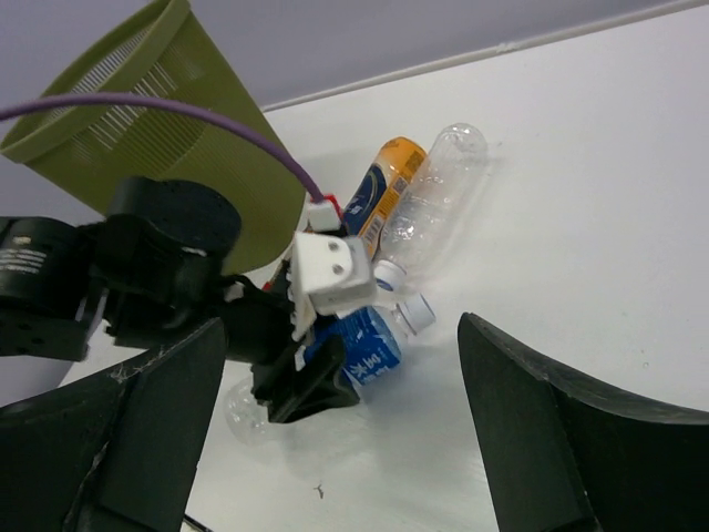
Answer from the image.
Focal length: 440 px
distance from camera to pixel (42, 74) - 72.0 cm
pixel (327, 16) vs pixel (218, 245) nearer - pixel (218, 245)
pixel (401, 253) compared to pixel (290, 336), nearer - pixel (290, 336)
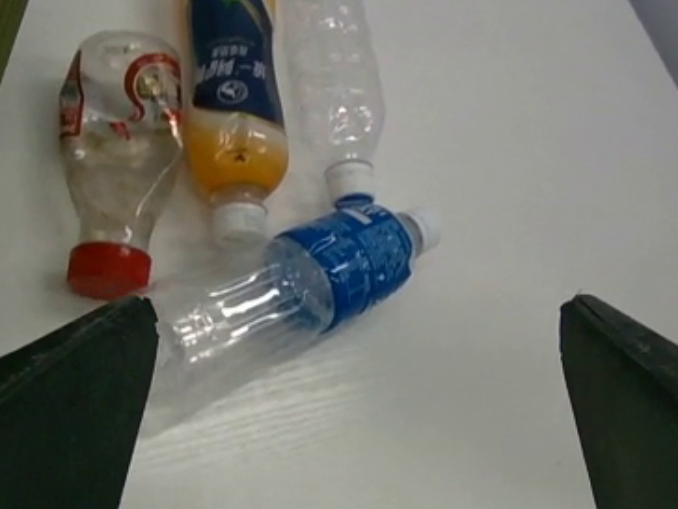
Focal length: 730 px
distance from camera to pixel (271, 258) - 39.9 cm
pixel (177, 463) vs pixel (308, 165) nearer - pixel (177, 463)
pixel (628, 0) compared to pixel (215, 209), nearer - pixel (215, 209)
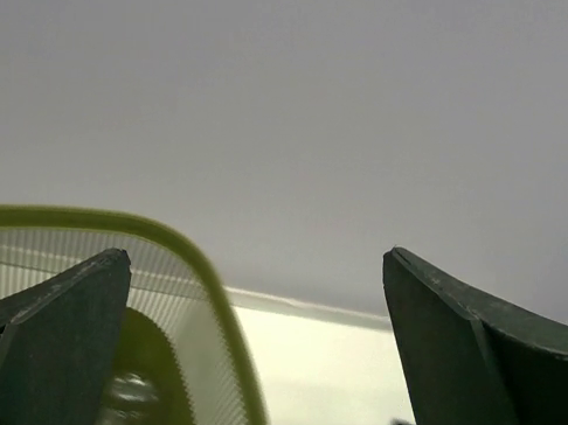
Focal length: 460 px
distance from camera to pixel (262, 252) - 72.0 cm
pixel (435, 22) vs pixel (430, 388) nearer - pixel (430, 388)
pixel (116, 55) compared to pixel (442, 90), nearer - pixel (116, 55)
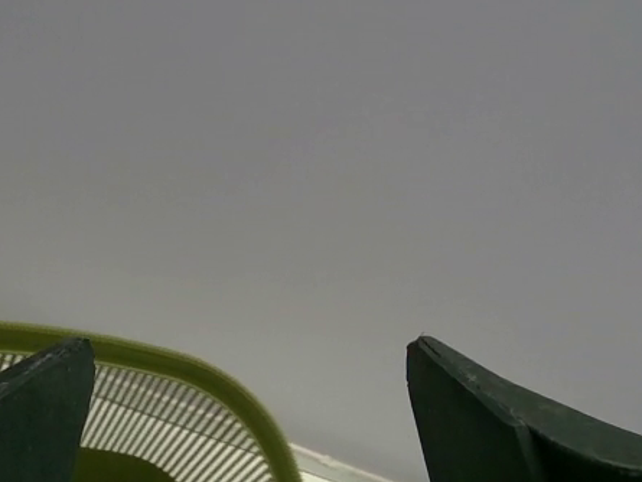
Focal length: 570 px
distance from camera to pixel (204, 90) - 46.3 cm
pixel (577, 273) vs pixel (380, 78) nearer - pixel (380, 78)
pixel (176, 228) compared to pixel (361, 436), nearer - pixel (176, 228)
